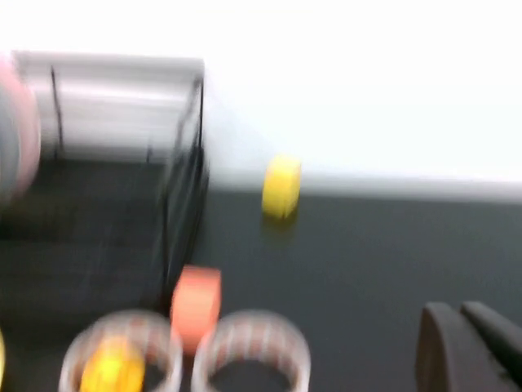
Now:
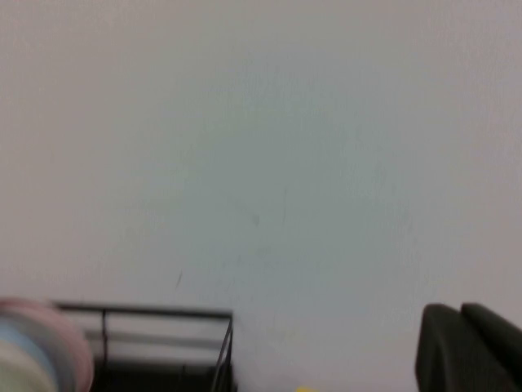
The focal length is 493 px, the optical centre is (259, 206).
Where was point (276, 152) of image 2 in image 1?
out of view
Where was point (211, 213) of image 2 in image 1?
out of view
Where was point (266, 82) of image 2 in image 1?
out of view
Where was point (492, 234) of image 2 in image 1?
out of view
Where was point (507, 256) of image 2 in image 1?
out of view
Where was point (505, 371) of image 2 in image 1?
on the gripper
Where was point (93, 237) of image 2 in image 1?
out of view
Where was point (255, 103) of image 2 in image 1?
out of view
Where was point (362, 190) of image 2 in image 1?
out of view
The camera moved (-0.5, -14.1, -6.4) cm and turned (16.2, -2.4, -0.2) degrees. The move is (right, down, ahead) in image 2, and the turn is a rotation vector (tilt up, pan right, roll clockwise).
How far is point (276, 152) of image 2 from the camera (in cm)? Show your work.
Match in image 1: out of view, so can't triangulate
Estimated depth ~ 61.0 cm
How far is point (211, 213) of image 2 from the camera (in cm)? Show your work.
Match in image 1: out of view, so can't triangulate
Estimated depth ~ 64.3 cm
